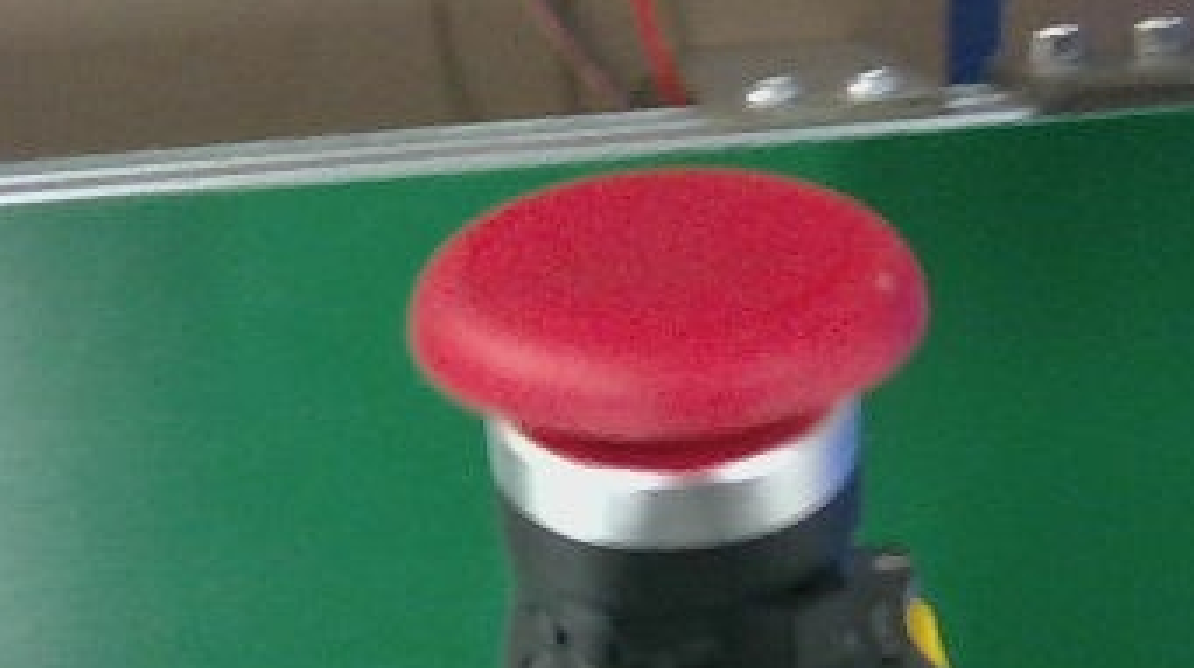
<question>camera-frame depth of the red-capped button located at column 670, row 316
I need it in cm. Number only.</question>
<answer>13.2</answer>
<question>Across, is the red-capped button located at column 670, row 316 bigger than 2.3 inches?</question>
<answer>No</answer>
